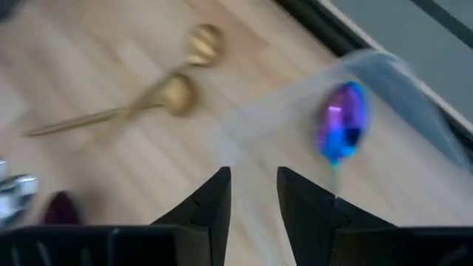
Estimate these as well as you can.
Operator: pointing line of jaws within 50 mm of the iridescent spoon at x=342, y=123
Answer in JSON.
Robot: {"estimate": false}
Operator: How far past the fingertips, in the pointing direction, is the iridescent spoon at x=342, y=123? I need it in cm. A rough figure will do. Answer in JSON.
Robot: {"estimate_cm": 9}
